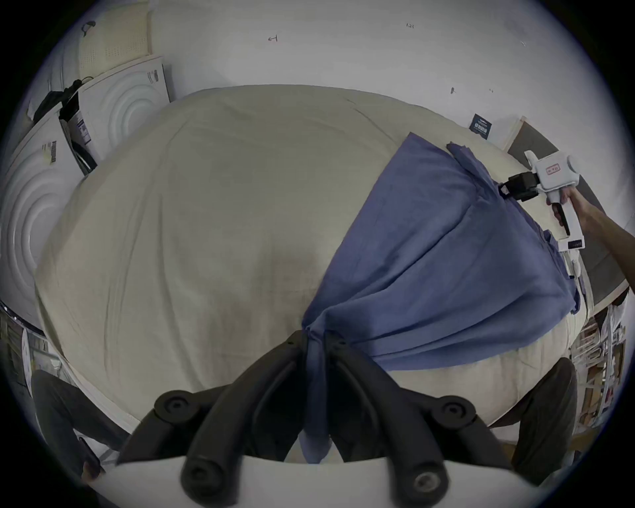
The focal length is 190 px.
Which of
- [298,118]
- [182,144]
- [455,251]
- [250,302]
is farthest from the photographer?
[298,118]

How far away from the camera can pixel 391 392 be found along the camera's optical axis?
0.051 metres

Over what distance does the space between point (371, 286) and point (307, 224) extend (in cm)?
8.0

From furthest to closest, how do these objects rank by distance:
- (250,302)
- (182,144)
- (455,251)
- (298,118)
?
1. (298,118)
2. (182,144)
3. (455,251)
4. (250,302)

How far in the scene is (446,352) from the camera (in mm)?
130

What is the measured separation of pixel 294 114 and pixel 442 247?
0.382 meters

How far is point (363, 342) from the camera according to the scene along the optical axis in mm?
129

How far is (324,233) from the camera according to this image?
0.169 m

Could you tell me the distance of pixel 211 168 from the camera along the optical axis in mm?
209

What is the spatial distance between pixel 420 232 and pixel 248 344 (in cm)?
19.7

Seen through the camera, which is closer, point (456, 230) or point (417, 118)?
point (456, 230)

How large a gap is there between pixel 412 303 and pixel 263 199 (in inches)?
6.89

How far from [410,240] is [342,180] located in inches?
4.08

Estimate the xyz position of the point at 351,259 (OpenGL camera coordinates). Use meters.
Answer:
(0.029, -0.004, -0.162)

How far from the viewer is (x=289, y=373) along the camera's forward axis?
0.070 m

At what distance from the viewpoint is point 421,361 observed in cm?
12.7

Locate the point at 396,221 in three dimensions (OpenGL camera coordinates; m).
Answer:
(0.087, 0.037, -0.194)

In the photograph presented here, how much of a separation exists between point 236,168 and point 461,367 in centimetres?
34.3

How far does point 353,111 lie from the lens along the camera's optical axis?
38.6 cm

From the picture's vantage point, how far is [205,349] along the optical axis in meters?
0.109

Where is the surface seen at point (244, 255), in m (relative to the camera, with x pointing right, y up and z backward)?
(-0.061, -0.001, -0.150)

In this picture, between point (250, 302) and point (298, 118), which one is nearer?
point (250, 302)
